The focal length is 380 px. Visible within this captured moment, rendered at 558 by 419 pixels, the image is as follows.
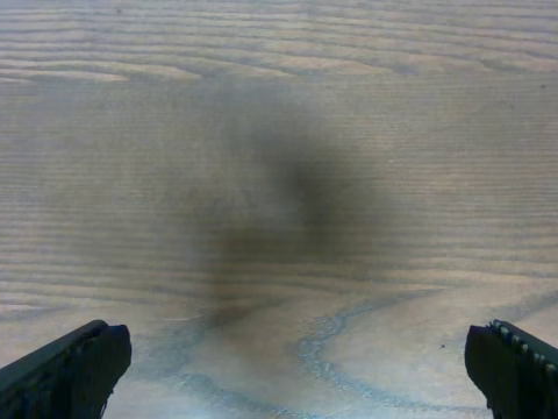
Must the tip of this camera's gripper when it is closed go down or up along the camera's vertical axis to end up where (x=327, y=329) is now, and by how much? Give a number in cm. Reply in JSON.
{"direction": "down", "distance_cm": 4.4}

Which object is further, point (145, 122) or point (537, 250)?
point (145, 122)

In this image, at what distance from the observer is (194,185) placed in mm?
282

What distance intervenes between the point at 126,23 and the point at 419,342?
0.350 m

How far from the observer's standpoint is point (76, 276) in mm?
261

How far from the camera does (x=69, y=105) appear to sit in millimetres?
309

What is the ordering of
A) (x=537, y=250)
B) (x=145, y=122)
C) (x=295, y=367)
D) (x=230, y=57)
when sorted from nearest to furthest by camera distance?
1. (x=295, y=367)
2. (x=537, y=250)
3. (x=145, y=122)
4. (x=230, y=57)

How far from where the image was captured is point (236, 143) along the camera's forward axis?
29.3 cm

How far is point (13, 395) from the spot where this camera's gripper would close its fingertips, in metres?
0.057

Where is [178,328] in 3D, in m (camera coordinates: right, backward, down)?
(-0.065, -0.247, 0.077)

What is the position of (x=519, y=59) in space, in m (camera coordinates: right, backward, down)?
(0.209, -0.315, -0.130)

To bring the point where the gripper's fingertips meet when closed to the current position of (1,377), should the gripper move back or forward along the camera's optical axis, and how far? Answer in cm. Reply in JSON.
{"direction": "back", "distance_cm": 2.8}

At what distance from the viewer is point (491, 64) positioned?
0.314m

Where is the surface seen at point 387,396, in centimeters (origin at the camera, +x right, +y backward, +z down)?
(6.7, -22.9, 11.6)

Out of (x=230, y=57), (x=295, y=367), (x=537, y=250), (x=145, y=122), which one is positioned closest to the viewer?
(x=295, y=367)

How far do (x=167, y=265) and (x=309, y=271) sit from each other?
9.7 centimetres

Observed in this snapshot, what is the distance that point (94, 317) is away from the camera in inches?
9.90

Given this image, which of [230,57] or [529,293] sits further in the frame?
[230,57]

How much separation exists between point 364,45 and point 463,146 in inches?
4.77

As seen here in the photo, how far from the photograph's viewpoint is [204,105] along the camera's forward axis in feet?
1.003

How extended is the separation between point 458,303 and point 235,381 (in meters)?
0.154

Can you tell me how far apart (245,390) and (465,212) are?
0.638 ft

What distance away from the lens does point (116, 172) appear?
287 mm

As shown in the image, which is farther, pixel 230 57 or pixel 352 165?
pixel 230 57

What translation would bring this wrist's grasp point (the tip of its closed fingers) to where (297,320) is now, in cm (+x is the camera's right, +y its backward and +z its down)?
(0.8, -15.1, 3.9)

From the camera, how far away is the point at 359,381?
0.763 ft

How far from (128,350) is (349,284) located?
0.179 metres
